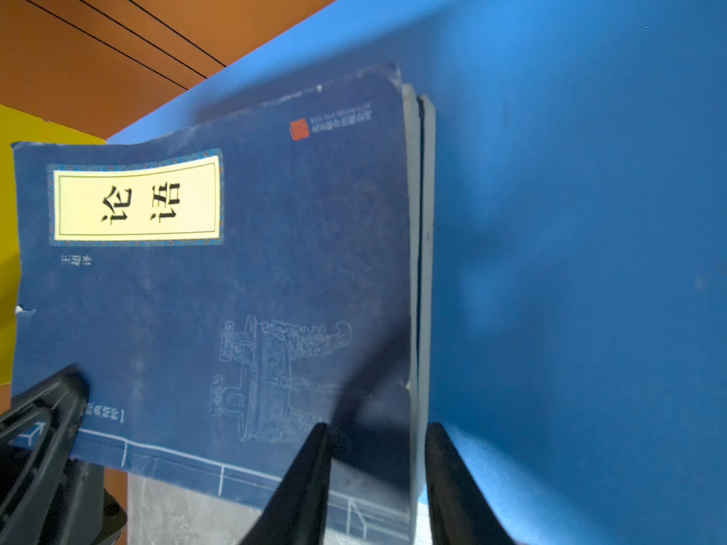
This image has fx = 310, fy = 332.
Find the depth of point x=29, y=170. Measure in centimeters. 14.8 centimeters
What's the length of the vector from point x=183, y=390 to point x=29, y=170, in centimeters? 12.5 centimeters
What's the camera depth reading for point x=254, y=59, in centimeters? 18.0 centimeters
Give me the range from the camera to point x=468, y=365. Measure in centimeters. 10.3 centimeters
